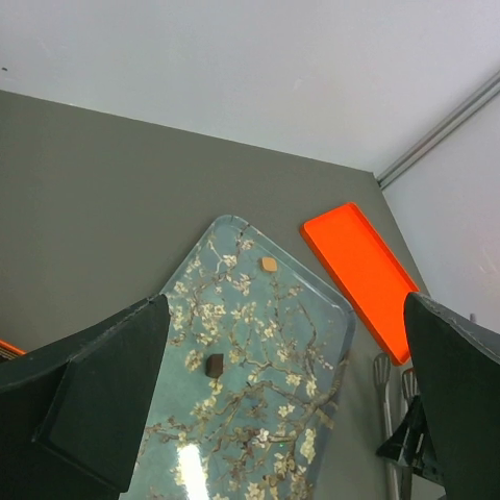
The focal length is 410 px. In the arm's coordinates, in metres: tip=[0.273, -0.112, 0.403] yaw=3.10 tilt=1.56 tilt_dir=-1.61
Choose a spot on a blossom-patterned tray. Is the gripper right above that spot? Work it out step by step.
Blossom-patterned tray: at (243, 434)
Going straight down, the gripper lands at: (79, 475)
Error right in the image ≈ 0.177 m
Error up in the image ≈ 0.067 m
Image right, in the arm's axes = (cos(yaw), sin(yaw)) = (cos(3.10), sin(3.10)) = (-0.999, 0.042)
Image up, in the arm's axes = (-sin(yaw), cos(yaw)) = (-0.042, -0.999)
Move = error right · image right + error up · image up = 0.177 · (-0.999, 0.042) + 0.067 · (-0.042, -0.999) = (-0.180, -0.059) m
Goal = tip + move = (0.273, -0.112) + (-0.180, -0.059) = (0.093, -0.171) m
Distance to move = √((-0.180)² + (-0.059)²) = 0.189 m
Lined up (within 0.02 m)? 0.189 ≥ 0.02, so no
